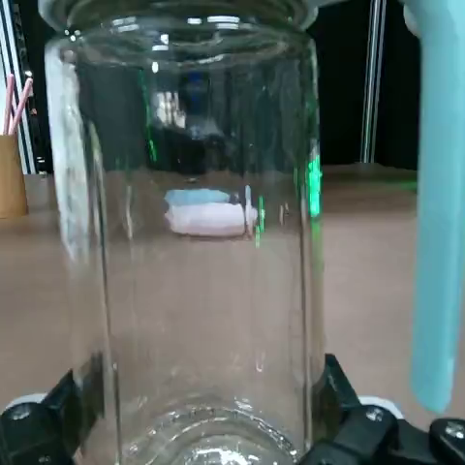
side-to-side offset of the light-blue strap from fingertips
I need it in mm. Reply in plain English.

Around 55 millimeters right.

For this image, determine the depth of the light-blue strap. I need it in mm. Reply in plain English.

Depth: 79 millimeters.

